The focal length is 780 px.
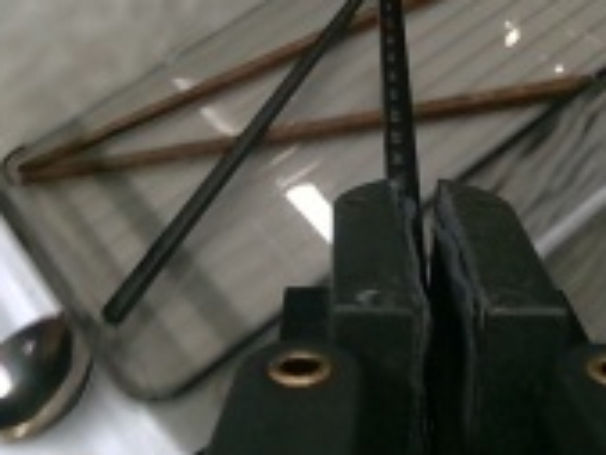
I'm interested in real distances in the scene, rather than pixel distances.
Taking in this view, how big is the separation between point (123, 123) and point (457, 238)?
219 mm

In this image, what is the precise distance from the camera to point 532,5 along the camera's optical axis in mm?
301

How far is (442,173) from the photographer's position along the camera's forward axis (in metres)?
0.265

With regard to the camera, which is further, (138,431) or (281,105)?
(281,105)

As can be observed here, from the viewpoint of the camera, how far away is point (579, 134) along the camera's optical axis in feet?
0.670

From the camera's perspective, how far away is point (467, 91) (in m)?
0.282

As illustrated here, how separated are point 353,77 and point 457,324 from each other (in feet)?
0.725

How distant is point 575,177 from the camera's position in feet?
0.753

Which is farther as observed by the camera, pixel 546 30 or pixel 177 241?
pixel 546 30

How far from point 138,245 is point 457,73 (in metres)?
0.131

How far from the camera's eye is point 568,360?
0.071 metres

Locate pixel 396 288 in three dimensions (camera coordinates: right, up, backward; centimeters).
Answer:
(0.9, -0.6, -7.8)

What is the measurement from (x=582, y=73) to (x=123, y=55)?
17.1 cm

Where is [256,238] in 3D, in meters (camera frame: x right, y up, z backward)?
(-0.015, -0.003, -0.261)

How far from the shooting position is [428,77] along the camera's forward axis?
287 millimetres

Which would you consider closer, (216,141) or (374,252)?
(374,252)

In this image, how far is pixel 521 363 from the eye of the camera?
7.4cm
